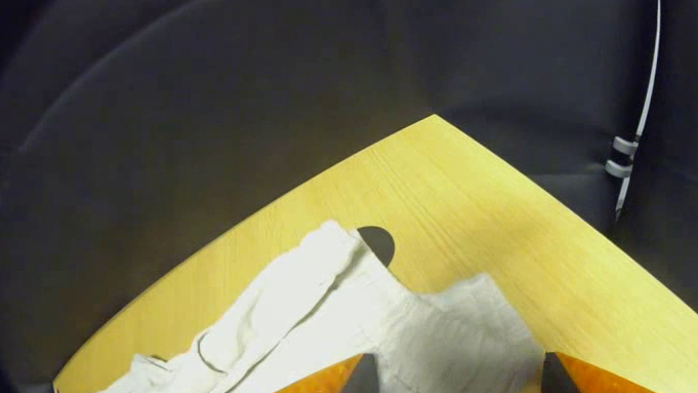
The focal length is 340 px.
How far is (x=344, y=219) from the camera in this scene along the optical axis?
0.27 metres

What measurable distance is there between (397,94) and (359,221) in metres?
0.15

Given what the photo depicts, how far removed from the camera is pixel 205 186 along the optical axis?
0.31 metres

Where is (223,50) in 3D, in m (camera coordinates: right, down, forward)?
(-0.111, -0.129, 0.228)

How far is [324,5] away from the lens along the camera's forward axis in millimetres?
225

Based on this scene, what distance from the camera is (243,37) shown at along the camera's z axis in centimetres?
22.5

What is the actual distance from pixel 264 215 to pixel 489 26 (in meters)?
0.31

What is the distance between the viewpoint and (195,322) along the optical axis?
261 millimetres

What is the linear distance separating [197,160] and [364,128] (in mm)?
172

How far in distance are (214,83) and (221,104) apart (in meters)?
0.02

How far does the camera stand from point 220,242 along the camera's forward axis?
332mm

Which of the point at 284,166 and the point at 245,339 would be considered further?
the point at 284,166

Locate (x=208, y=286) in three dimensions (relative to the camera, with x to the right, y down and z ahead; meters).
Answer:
(-0.142, 0.091, 0.288)

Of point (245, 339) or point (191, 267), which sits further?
point (191, 267)

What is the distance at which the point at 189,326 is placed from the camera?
0.26 meters

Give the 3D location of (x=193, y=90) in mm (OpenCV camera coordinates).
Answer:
(-139, -99, 243)

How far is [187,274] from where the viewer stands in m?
0.32

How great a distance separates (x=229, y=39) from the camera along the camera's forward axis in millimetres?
222

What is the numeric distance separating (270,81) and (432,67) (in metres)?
0.15

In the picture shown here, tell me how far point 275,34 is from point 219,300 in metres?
0.25
